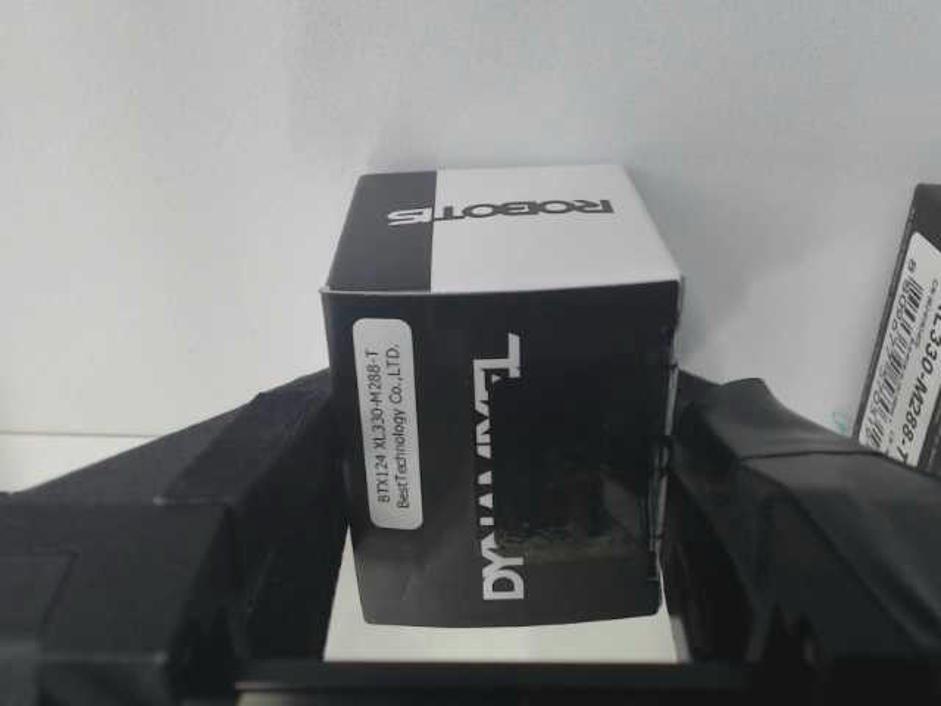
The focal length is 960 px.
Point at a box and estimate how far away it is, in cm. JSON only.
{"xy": [502, 302], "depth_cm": 12.1}
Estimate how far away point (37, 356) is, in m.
0.20
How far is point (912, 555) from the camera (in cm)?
7.9
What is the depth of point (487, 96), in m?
0.17
